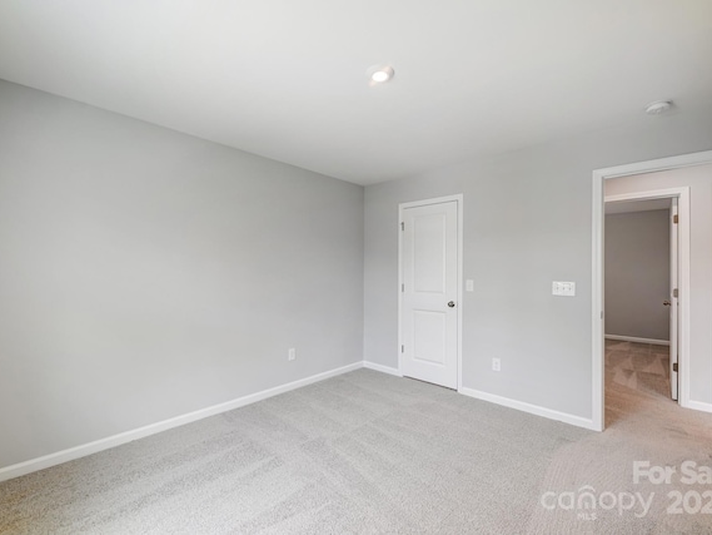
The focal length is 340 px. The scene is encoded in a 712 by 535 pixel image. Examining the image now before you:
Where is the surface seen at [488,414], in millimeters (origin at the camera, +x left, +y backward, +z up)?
(-1195, -3014, -1315)

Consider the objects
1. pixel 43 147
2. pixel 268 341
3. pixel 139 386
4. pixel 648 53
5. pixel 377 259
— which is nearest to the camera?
pixel 648 53

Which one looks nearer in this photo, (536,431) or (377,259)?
(536,431)

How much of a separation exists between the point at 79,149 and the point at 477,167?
333 centimetres

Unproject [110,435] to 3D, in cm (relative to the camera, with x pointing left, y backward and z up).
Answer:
(177, -248, -121)

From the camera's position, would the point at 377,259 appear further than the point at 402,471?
Yes

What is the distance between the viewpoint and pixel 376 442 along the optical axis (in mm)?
2511

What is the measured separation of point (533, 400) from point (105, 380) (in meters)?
3.48

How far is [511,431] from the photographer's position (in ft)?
8.78

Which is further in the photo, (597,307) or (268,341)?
(268,341)

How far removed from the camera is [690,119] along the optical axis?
7.67 ft

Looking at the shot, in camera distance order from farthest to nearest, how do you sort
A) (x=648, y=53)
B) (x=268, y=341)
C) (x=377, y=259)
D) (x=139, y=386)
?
(x=377, y=259) > (x=268, y=341) > (x=139, y=386) > (x=648, y=53)

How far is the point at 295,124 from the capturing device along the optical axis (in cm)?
266

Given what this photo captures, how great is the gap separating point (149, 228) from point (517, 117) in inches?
115

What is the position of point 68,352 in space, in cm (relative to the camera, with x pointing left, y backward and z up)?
(194, -231, -57)

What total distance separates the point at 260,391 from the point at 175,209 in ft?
6.17

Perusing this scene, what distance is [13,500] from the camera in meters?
1.93

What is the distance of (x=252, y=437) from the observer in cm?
261

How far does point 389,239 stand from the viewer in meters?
4.24

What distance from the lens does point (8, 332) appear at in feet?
6.92

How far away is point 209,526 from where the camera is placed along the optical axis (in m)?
1.71

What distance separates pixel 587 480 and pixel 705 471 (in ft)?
2.66

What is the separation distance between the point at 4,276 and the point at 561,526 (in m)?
3.42
